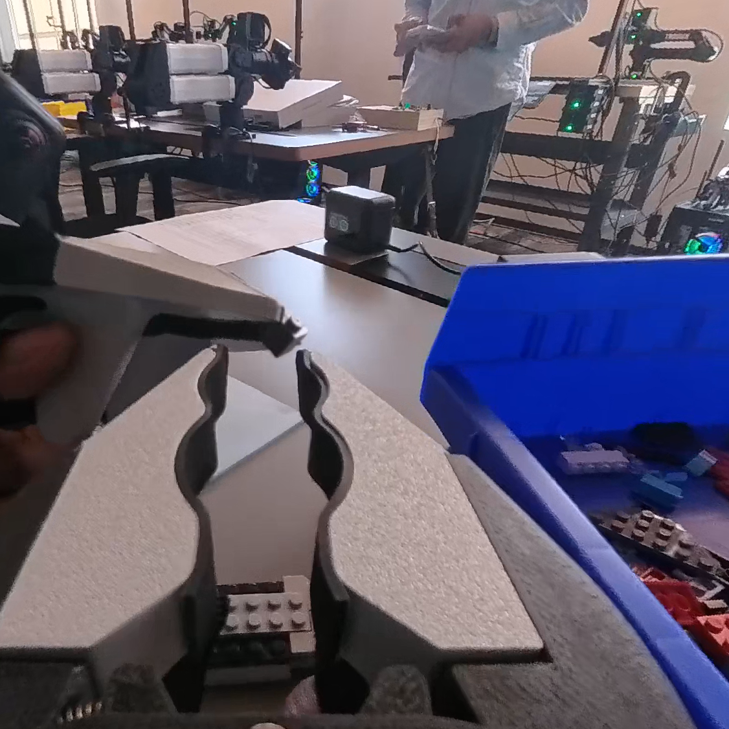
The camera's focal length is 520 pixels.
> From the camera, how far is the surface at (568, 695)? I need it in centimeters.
6.3
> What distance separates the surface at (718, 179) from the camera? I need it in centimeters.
257.5
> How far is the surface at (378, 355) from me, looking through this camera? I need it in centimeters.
40.4
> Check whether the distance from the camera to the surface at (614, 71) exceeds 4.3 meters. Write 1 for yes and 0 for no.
0
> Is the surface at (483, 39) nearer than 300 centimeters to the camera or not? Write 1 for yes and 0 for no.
1
